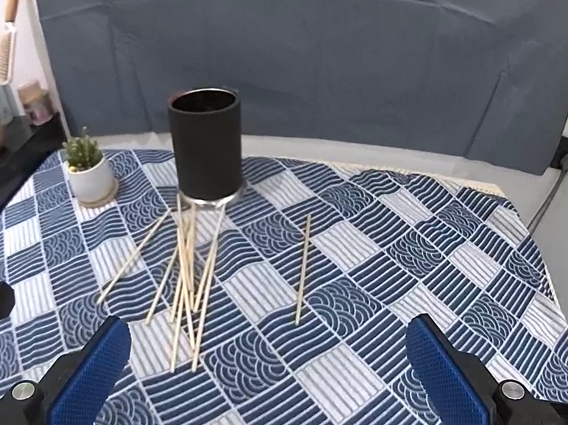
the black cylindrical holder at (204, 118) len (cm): 18
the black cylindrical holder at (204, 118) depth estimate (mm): 428
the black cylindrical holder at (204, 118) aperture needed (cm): 10
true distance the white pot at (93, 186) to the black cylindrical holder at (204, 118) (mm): 224
